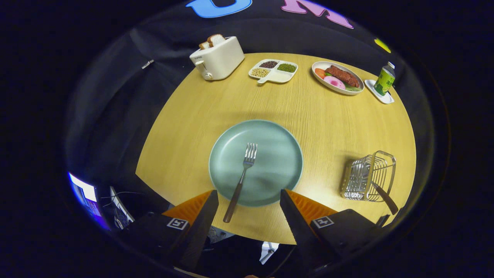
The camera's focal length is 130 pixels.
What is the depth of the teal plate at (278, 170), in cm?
27.6
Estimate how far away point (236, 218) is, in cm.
23.4
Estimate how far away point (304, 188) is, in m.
0.23
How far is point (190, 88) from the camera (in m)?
0.46
